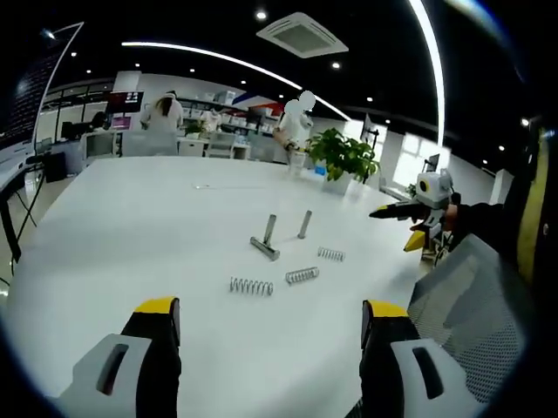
Input: For this image, determine the depth of the spot at (193,325). No need to be exact. Tell me briefly.
Output: In camera coordinates, the spot at (193,325) has a depth of 147 millimeters.
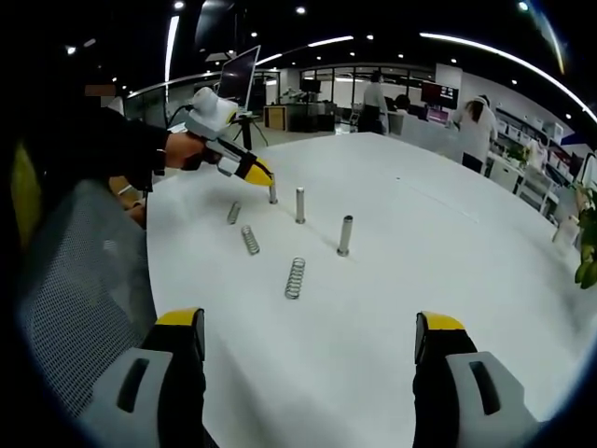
Input: For this image, determine the depth of the spot at (377,302). No need to be exact. Tell me briefly.
Output: In camera coordinates, the spot at (377,302) has a depth of 203 millimeters.
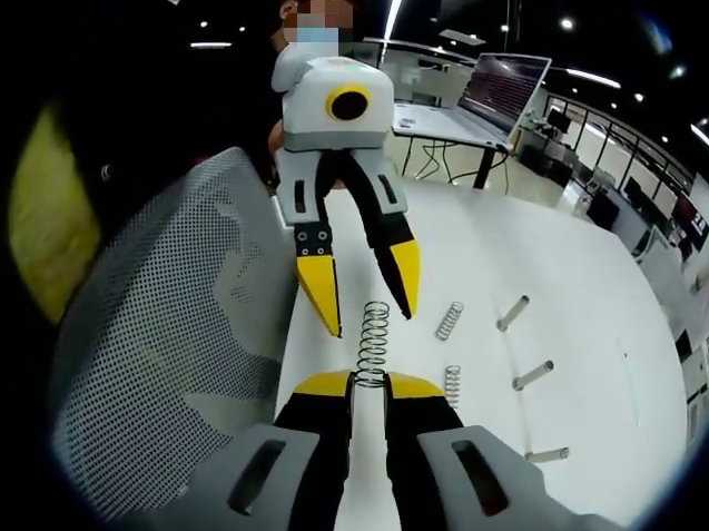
Input: For this image, determine the depth of the spot at (368,278). No need to be exact. Tell me briefly.
Output: In camera coordinates, the spot at (368,278) has a depth of 297 millimeters.
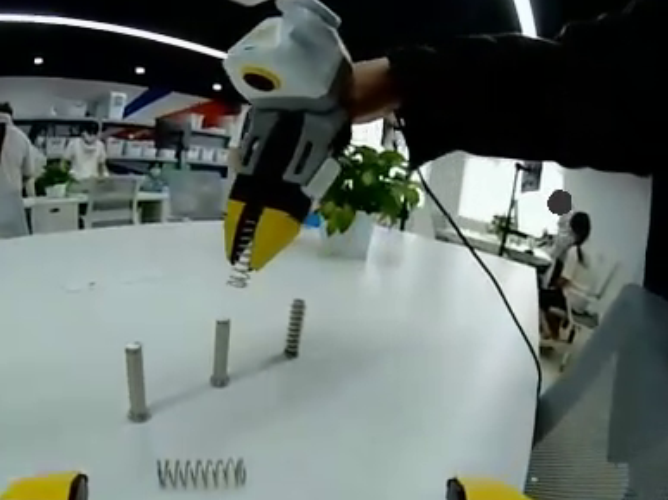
Input: For this image, determine the depth of the spot at (135,157). No need to be exact. Tell me briefly.
Output: In camera coordinates, the spot at (135,157) has a depth of 4786 millimeters.
